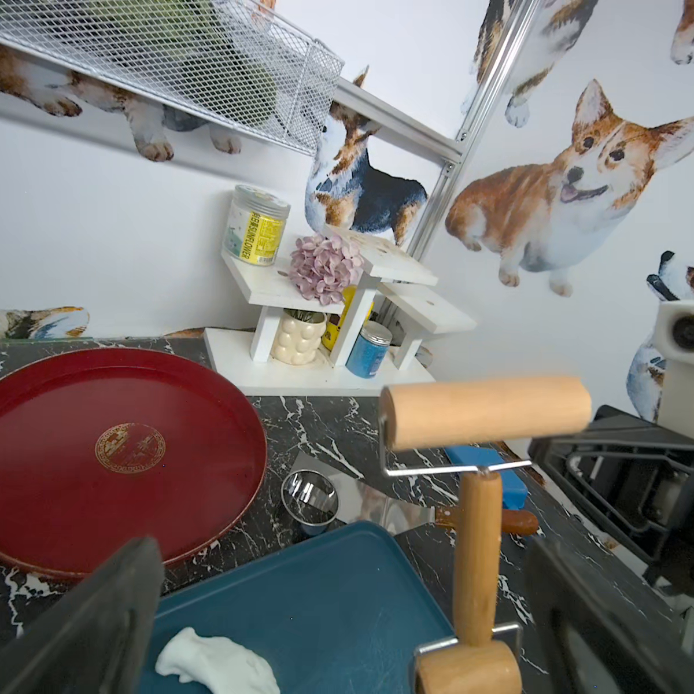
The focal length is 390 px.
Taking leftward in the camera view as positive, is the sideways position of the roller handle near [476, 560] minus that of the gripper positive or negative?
Negative.
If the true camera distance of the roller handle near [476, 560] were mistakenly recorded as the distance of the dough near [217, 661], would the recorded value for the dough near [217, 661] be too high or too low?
Too low.
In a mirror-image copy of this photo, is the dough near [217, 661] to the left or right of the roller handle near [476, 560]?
Right.
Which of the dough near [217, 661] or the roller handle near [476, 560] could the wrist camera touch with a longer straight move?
The dough.
